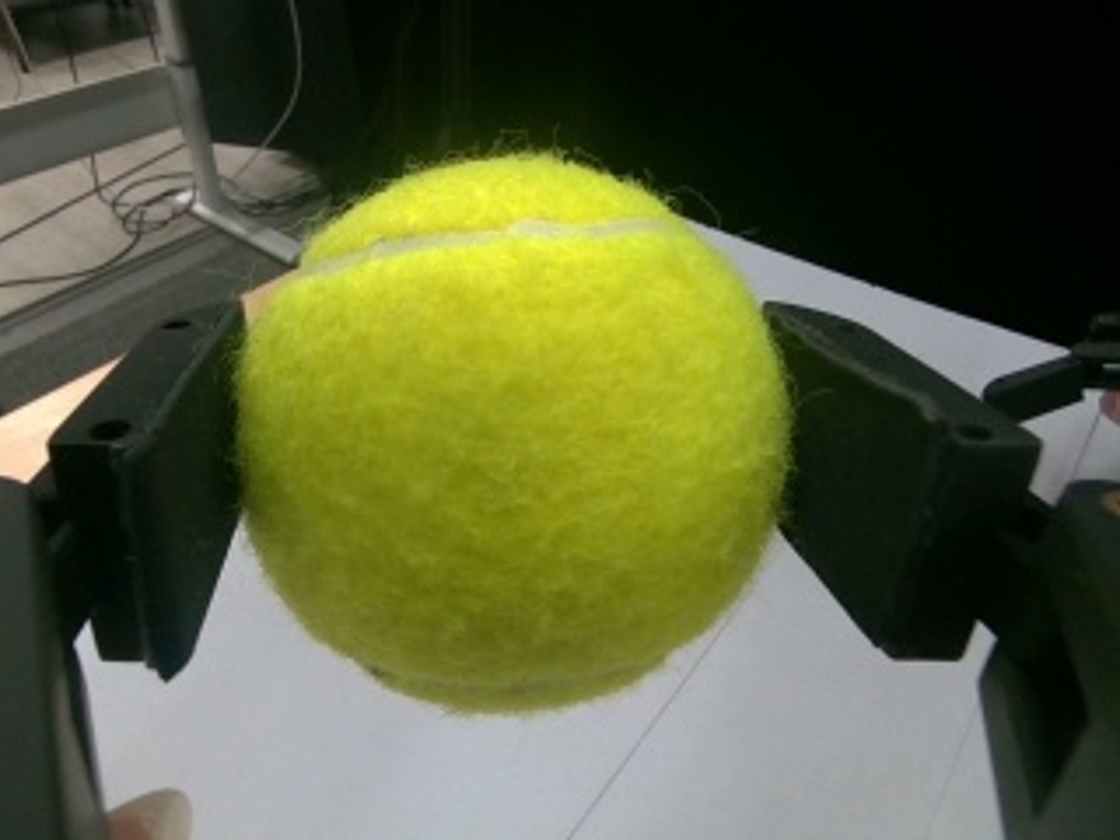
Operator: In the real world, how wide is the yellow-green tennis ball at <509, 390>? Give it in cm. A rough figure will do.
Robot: 7 cm
